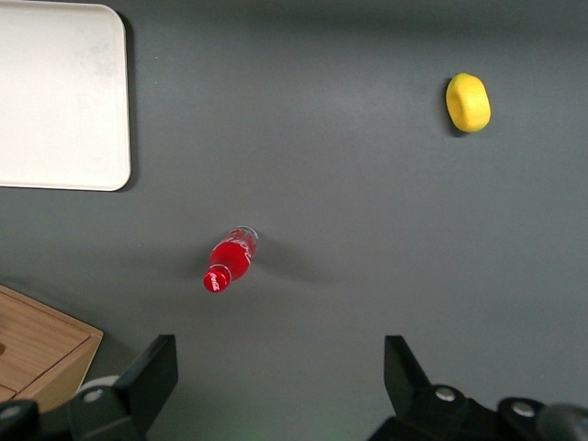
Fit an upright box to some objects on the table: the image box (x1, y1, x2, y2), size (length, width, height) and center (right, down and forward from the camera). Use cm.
- red soda bottle: [204, 226, 258, 293], [4.8, 4.3, 17.1], [-8.0, 4.1, 48.8] cm
- yellow lemon: [446, 73, 491, 132], [8.0, 4.6, 5.7], [24.3, -16.7, 50.3] cm

